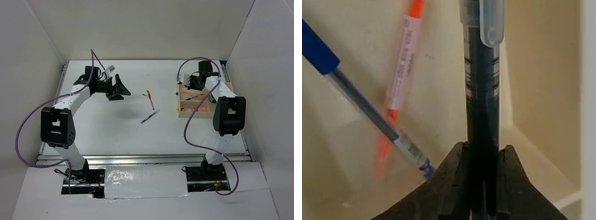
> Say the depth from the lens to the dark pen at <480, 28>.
10.7 centimeters
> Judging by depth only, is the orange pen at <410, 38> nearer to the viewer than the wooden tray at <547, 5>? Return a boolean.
false
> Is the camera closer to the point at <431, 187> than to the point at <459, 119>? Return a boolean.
true
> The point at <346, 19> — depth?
19.5 centimeters
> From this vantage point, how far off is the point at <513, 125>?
26.3 centimeters
